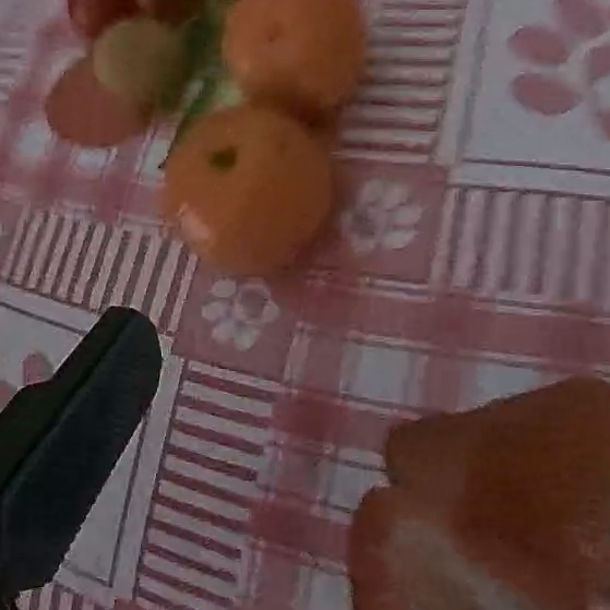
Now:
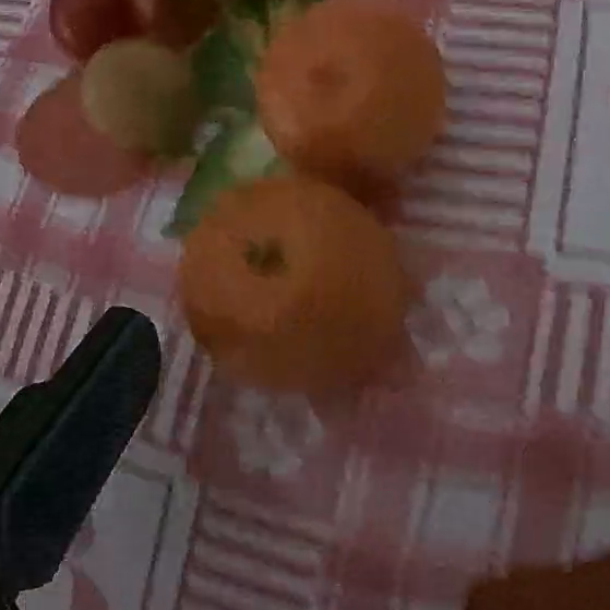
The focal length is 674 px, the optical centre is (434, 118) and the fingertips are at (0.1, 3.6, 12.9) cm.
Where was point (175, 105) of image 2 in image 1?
[169, 69]
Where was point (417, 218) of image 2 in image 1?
[349, 142]
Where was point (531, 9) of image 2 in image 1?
out of view
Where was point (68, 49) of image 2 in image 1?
[84, 33]
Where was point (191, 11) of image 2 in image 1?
out of view
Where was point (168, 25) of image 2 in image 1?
[162, 8]
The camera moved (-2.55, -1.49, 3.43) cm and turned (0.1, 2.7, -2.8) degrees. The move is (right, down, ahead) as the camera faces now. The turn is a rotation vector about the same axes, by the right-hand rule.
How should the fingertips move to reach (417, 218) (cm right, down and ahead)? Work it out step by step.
Same point in image 1: (349, 142)
Lens distortion: small
Corrected for the turn = (349, 142) rotated by (-0.1, -2.7, 2.8) degrees = (315, 138)
Shift in x = 315 − 417 = -102 px
Pixels from centre = 315 − 434 = -119 px
Depth = (focal length × move right − pixels from centre × move ahead) ÷ shift = (674 × (-2.55) − (-119) × 3.43) ÷ (-102) = (-1718.7 − (-408.17)) ÷ (-102) = -1310.53 ÷ (-102) = 12.8 cm
Right of the camera = (x − centre x) × depth ÷ focal length = (417 − 434) × 12.8 ÷ 674 = -0.3 cm
Down from the camera = (y − centre y) × depth ÷ focal length = (218 − 118) × 12.8 ÷ 674 = 1.9 cm
Offset = (right, down, depth) − fingertips = (-0.3, 1.9, 12.8) − (0.1, 3.6, 12.9) = (-0.4, -1.7, -0.1) cm
Would closing now pinch that exact spot? maybe
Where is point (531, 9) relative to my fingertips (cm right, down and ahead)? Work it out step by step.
Same point in image 1: out of view, so can't triangulate
Depth by eye ≈ 15.7 cm
Right of the camera = (x − centre x) × depth ÷ focal length = (531 − 434) × 15.7 ÷ 674 = 2.3 cm
Down from the camera = (y − centre y) × depth ÷ focal length = (9 − 118) × 15.7 ÷ 674 = -2.5 cm
Offset = (right, down, depth) − fingertips = (2.3, -2.5, 15.7) − (0.1, 3.6, 12.9) = (2.2, -6.1, 2.8) cm
Would closing now pinch that exact spot? no
